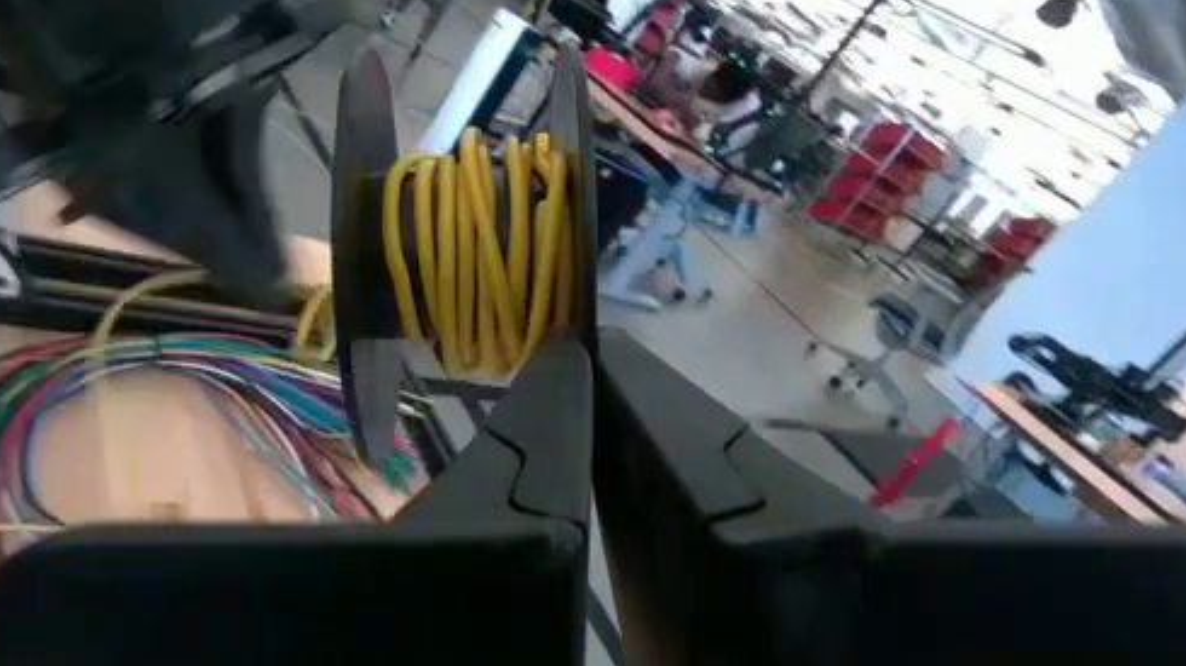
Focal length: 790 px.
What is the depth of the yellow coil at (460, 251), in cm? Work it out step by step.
Real size ≈ 3.0 cm
Opposite edges: (386, 251), (572, 251)
Size in the image = 572 - 386 = 186 px
Depth = focal length · real size / size in the image = 790 · 3.0 / 186 = 12.7 cm
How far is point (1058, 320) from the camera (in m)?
3.777
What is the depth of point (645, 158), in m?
3.558
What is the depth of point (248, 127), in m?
0.276
